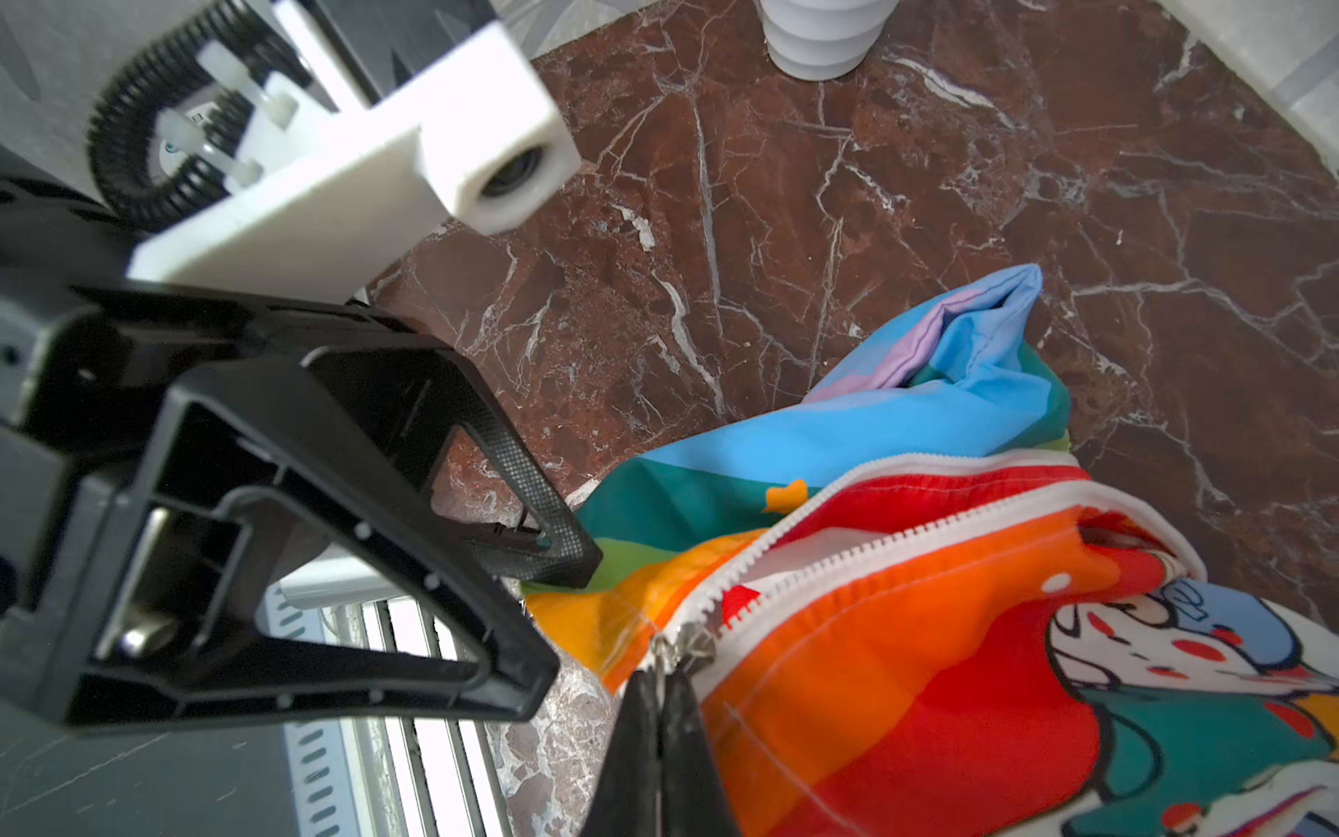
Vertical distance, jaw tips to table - 23.3 centimeters
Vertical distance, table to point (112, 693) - 25.6 centimeters
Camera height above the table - 33.7 centimeters
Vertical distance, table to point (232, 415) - 27.2 centimeters
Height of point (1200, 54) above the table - 0.0 centimeters
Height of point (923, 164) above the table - 0.0 centimeters
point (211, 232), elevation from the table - 26.1 centimeters
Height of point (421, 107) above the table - 26.8 centimeters
